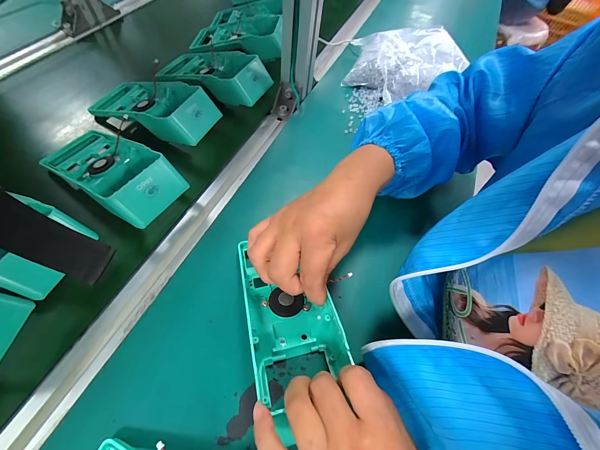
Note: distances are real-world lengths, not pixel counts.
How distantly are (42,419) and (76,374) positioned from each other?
36 millimetres

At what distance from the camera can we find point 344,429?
0.17m

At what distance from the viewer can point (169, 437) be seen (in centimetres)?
22.1

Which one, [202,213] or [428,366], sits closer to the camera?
[428,366]

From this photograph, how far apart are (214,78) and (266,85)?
0.08 metres

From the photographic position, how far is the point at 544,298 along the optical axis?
18.7 centimetres

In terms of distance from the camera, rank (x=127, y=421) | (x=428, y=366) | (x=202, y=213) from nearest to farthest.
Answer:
(x=428, y=366), (x=127, y=421), (x=202, y=213)

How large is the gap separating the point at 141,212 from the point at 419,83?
18.42 inches

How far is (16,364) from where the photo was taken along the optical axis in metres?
0.24

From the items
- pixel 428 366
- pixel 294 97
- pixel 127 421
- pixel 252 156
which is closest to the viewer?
pixel 428 366

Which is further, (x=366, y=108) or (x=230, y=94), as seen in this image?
(x=366, y=108)

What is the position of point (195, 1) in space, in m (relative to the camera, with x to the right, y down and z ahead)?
(-0.309, -0.662, 0.787)

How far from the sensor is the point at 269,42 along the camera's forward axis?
475 millimetres

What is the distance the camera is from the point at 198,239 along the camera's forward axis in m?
0.32

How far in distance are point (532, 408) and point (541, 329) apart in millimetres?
54

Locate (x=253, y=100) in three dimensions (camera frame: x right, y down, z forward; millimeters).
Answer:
(-73, -196, 417)

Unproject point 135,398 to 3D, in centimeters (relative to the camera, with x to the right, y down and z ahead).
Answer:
(-14.4, 15.1, 23.2)

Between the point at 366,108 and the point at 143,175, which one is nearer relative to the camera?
the point at 143,175

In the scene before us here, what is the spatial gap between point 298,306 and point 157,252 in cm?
17.2

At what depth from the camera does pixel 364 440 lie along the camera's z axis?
0.525 ft

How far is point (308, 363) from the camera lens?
10.22 inches

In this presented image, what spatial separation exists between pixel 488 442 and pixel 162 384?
24.6 cm

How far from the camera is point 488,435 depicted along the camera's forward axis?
14.7 centimetres
